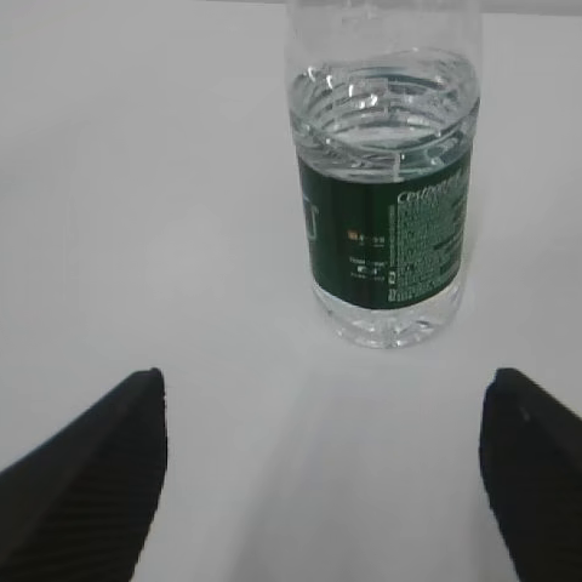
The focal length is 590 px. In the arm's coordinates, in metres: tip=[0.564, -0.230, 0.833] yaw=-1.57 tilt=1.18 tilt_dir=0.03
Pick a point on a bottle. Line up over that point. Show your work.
Bottle: at (383, 72)
Spot straight below the gripper: (335, 535)
Offset right in the picture: about 0.020 m
Offset up in the picture: about 0.090 m
Picture right, in the arm's axes = (cos(yaw), sin(yaw)) = (cos(-1.57), sin(-1.57)) = (0.001, -1.000)
Picture up, in the arm's axes = (-sin(yaw), cos(yaw)) = (1.000, 0.001)
Move = offset right * picture right + offset up * picture up = 0.020 * (0.001, -1.000) + 0.090 * (1.000, 0.001) = (0.090, -0.020) m
New position = tip + move = (0.564, -0.230) + (0.090, -0.020) = (0.654, -0.250) m
Distance to move = sqrt(0.090^2 + (-0.020)^2) = 0.092 m
Lined up to begin with (within 0.02 m)? 0.092 >= 0.02, so no
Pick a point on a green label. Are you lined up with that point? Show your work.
Green label: at (386, 241)
Spot straight below the gripper: (335, 535)
Offset right in the picture: about 0.021 m
Offset up in the picture: about 0.071 m
Picture right, in the arm's axes = (cos(yaw), sin(yaw)) = (cos(-1.57), sin(-1.57)) = (0.001, -1.000)
Picture up, in the arm's axes = (-sin(yaw), cos(yaw)) = (1.000, 0.001)
Move = offset right * picture right + offset up * picture up = 0.021 * (0.001, -1.000) + 0.071 * (1.000, 0.001) = (0.071, -0.021) m
New position = tip + move = (0.564, -0.230) + (0.071, -0.021) = (0.635, -0.251) m
Distance to move = sqrt(0.071^2 + (-0.021)^2) = 0.074 m
Lined up (within 0.02 m)? 0.074 >= 0.02, so no
